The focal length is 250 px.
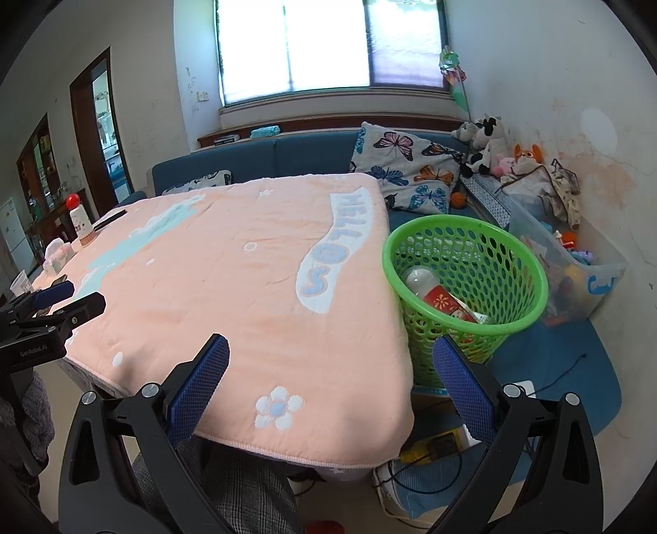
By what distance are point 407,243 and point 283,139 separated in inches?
48.20

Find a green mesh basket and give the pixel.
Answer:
(464, 283)

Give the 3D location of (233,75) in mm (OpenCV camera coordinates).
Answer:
(-896, -1732, 1705)

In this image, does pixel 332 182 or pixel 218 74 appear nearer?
pixel 332 182

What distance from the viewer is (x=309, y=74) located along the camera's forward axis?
5.571ft

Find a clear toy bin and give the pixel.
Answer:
(575,267)

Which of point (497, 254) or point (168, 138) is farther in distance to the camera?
point (168, 138)

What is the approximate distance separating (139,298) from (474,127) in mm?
1598

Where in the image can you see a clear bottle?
(419,279)

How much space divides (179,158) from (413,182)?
1.557m

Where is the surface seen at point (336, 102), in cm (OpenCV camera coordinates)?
(4.8, -131.2, 174.6)

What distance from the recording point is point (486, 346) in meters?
0.277

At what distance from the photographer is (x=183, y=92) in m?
1.299

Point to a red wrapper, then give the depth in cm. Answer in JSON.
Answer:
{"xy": [447, 306], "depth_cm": 33.0}

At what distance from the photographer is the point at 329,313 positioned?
292 millimetres

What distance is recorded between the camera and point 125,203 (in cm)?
134.4

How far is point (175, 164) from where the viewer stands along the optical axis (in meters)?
1.447

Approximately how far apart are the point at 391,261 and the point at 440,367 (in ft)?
0.815

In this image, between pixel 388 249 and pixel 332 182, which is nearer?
pixel 388 249

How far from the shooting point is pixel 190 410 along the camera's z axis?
0.222ft

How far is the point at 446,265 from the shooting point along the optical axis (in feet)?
1.564
